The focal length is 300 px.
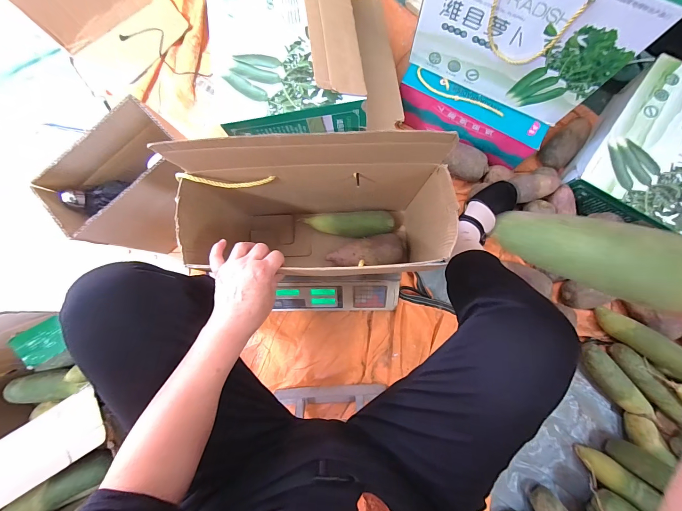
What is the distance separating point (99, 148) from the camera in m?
0.591

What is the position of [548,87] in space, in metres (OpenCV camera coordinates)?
(0.400, -0.326, 0.575)

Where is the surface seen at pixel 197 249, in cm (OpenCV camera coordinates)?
(-21.4, -0.9, 44.3)

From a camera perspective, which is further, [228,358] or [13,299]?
[13,299]

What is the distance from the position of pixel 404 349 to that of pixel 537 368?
40.4cm

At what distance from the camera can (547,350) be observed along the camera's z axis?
33.5cm

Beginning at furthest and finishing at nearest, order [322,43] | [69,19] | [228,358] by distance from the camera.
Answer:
[69,19], [322,43], [228,358]

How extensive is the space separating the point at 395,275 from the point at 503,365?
32.9 centimetres

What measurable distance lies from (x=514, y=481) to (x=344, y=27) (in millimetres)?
1022

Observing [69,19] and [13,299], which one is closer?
[69,19]

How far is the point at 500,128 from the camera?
659 millimetres

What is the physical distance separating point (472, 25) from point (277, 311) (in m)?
0.717

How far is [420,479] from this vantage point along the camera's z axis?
1.180 ft

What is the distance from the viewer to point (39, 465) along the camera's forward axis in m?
0.462

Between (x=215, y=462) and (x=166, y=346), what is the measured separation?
16.2 cm

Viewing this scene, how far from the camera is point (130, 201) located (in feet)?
1.851

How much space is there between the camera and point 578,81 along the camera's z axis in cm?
54.0

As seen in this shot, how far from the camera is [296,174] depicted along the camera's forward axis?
45.0cm

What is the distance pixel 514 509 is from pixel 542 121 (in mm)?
872

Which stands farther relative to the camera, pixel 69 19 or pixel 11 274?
pixel 11 274

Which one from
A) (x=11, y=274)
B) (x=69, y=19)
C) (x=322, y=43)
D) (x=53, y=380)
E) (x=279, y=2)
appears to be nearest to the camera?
(x=322, y=43)

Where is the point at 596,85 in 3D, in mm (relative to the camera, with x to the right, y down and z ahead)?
(456, -303, 530)

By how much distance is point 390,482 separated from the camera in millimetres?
343
